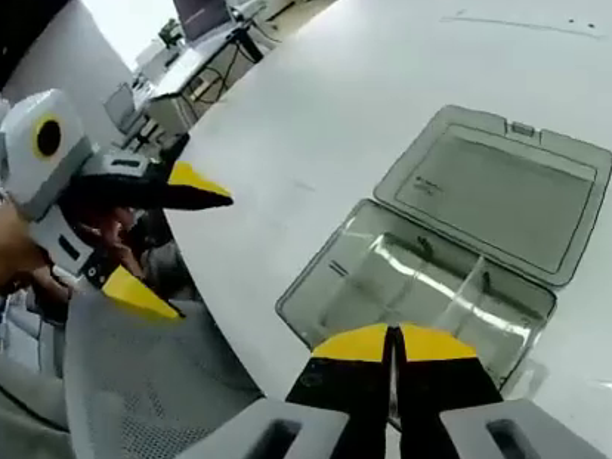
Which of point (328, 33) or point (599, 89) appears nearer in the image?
point (599, 89)

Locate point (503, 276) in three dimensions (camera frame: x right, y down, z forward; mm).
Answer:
(120, 34, 165)

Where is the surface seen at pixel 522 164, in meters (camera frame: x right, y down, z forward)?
(0.168, -0.048, 0.198)

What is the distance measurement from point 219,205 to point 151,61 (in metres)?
2.57

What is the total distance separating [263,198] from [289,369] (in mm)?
216

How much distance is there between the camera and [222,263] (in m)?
0.38

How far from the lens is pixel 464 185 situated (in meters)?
0.22

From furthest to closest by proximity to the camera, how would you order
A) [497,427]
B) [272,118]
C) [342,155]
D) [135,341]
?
[272,118] → [342,155] → [135,341] → [497,427]

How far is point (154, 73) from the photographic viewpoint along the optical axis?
6.880 ft

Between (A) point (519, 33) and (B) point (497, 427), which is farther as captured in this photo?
(A) point (519, 33)

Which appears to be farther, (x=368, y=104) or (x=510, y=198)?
(x=368, y=104)

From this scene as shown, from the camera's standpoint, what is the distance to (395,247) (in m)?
0.26

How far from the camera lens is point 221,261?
1.250ft

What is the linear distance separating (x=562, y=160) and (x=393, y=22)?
1.555 feet

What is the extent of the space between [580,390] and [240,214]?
0.40 metres

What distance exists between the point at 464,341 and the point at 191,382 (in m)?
0.25

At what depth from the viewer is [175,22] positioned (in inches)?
86.74

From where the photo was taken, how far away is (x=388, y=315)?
23.3cm

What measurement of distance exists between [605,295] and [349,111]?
1.200 ft

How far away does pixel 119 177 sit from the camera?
0.20 metres

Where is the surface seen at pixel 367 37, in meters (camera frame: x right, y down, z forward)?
(0.101, -0.363, 0.501)

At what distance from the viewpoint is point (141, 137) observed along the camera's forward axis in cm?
302.6

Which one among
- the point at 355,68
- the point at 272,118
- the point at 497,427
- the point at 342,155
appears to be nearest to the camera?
the point at 497,427
